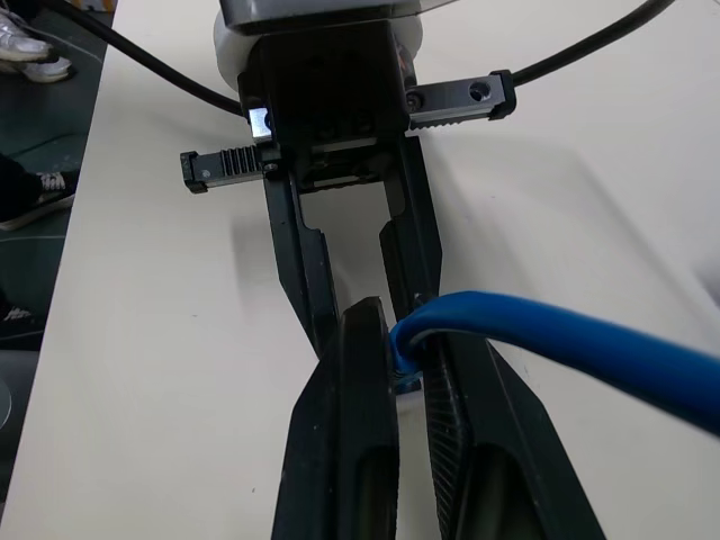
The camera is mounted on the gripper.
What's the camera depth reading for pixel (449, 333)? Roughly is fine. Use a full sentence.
The z-distance from the camera to pixel (449, 333) is 74 mm.

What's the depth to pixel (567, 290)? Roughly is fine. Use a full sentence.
The distance between the lens and pixel (567, 290) is 175 mm.

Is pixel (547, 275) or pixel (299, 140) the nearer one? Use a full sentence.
Of pixel (547, 275) and pixel (299, 140), the lower depth value goes to pixel (299, 140).

